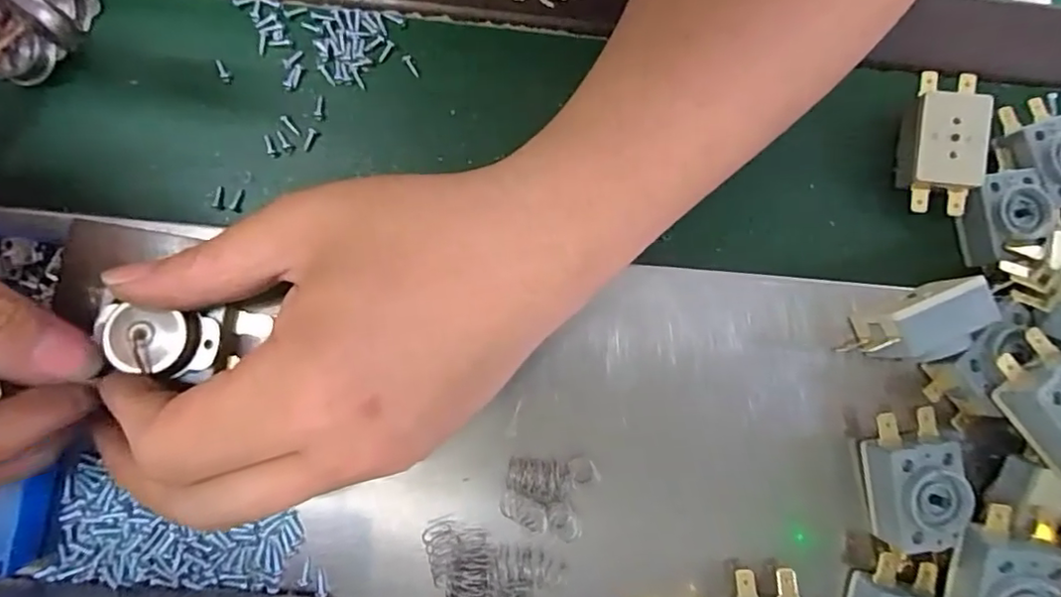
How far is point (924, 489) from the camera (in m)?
0.199
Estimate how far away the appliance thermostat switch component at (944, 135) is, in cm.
24.0
